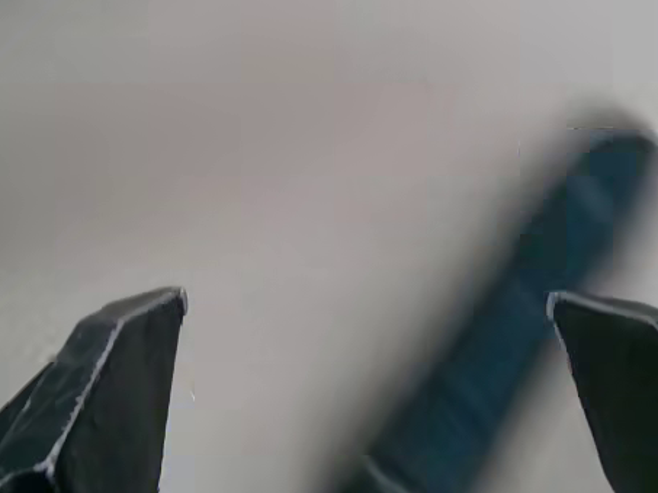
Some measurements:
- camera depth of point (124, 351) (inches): 2.9
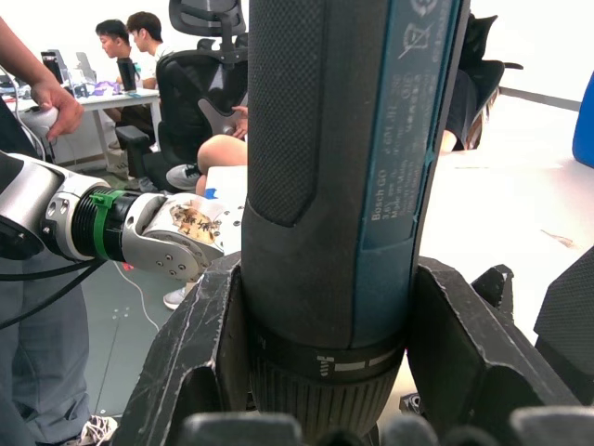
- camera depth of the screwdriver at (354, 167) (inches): 2.2
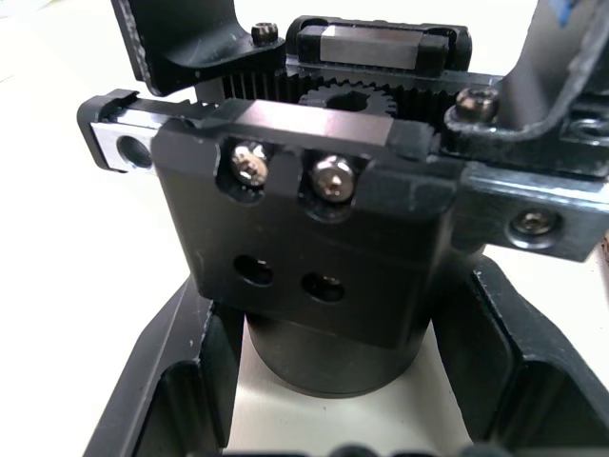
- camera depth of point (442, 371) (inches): 3.5
